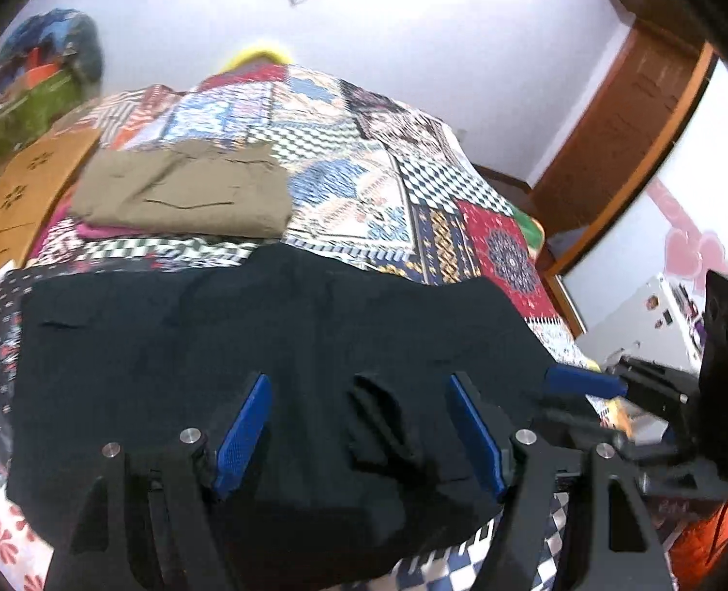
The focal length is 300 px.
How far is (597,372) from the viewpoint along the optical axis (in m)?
0.136

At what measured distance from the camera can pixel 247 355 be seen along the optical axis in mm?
174

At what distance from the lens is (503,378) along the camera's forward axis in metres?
0.211

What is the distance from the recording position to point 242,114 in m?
0.472

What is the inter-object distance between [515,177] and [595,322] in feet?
4.796

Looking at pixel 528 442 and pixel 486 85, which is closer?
pixel 528 442

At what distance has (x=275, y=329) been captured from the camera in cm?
19.0

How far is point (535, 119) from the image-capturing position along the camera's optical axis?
1.604 metres

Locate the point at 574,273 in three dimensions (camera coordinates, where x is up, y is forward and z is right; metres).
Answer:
(0.118, 1.228, 1.063)

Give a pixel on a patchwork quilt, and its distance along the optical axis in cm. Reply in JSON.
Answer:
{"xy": [405, 182], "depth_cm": 38.4}

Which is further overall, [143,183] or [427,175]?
[427,175]

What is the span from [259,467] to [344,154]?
423 millimetres

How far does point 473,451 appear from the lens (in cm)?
7.8

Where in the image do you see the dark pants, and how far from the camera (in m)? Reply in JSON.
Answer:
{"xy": [270, 356], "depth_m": 0.176}

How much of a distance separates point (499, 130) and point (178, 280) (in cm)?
215.5

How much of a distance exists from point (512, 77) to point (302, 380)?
206.7 centimetres

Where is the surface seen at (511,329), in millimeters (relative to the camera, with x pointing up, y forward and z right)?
(-31, 253, 138)

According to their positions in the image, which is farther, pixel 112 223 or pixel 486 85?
pixel 486 85

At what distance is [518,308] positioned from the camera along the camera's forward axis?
35.8 cm
